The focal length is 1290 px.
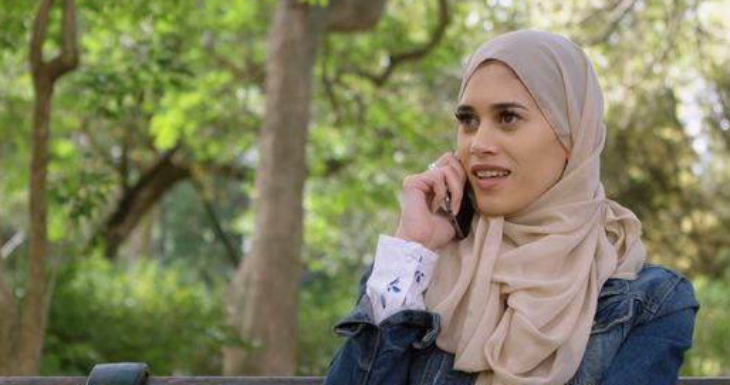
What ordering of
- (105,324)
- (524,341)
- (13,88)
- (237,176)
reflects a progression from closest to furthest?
1. (524,341)
2. (105,324)
3. (13,88)
4. (237,176)

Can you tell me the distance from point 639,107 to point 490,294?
11.3 meters

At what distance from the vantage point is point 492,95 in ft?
7.70

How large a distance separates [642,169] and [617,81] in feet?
10.9

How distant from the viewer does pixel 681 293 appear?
7.60ft

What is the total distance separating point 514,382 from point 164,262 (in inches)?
1230

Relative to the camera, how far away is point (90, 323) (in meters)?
7.76

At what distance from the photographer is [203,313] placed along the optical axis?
10.3m

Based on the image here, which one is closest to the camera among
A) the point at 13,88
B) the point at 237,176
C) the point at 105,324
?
the point at 105,324

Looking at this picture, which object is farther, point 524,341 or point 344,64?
point 344,64

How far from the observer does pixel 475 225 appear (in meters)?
2.43

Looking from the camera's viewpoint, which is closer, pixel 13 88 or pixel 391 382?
pixel 391 382

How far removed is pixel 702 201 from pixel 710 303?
1349 mm

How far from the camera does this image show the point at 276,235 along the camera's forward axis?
10.2 m

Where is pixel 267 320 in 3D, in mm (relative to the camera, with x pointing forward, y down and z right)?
(9979, 988, -752)

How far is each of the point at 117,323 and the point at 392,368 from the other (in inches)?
238

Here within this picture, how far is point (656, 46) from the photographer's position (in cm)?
1228

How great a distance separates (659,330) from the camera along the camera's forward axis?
227 centimetres

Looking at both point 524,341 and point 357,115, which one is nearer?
point 524,341

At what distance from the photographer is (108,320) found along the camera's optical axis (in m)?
8.02

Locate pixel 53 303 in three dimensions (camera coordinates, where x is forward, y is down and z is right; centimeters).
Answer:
(747, 64, -180)

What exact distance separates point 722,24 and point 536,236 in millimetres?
10792

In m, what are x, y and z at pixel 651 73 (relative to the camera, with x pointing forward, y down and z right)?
(12.30, -1.14, 2.73)
